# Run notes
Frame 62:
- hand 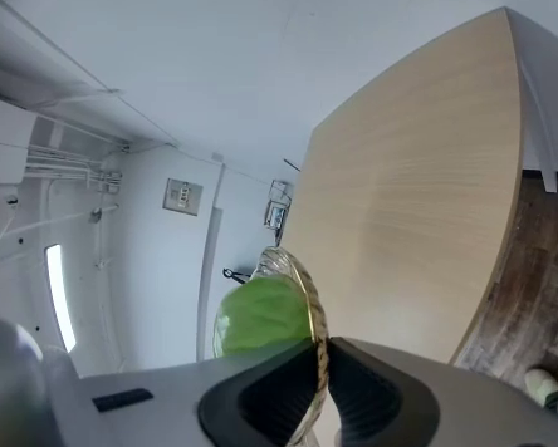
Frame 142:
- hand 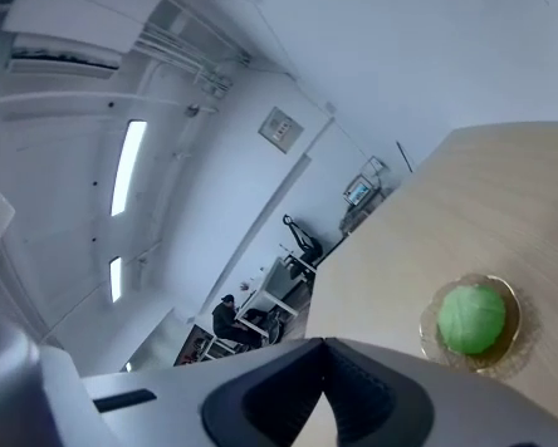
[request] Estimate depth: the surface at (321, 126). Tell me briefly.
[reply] Measured from the camera, the surface at (321, 126) is 262cm away.
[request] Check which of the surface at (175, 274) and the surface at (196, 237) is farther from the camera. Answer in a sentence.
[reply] Between the surface at (175, 274) and the surface at (196, 237), the more distant from the lens is the surface at (175, 274).
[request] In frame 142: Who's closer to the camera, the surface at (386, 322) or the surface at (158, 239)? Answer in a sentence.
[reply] Looking at the surface at (386, 322) and the surface at (158, 239), what sits nearer the lens is the surface at (386, 322).
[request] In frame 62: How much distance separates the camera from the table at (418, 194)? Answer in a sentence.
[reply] Looking through the camera, the table at (418, 194) is about 26cm away.
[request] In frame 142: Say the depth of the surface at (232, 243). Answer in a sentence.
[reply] Seen from the camera, the surface at (232, 243) lies at a depth of 372cm.
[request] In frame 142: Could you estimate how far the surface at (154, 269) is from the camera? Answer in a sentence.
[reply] In camera coordinates, the surface at (154, 269) has a depth of 473cm.
